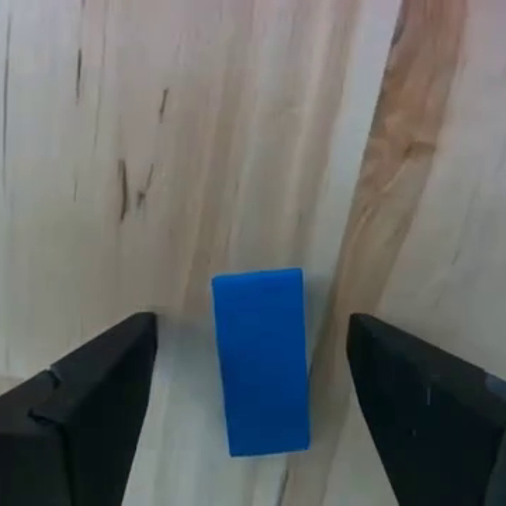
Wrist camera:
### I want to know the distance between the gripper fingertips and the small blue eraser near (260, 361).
Roughly 6 millimeters

